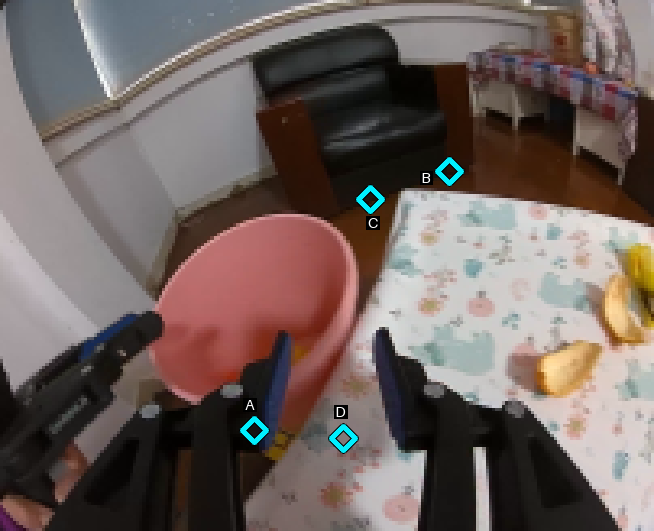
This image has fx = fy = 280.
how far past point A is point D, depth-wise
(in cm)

10.2 cm

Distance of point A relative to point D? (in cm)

12.9 cm

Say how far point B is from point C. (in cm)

41.9 cm

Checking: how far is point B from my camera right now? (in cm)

118.8 cm

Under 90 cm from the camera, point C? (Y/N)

N

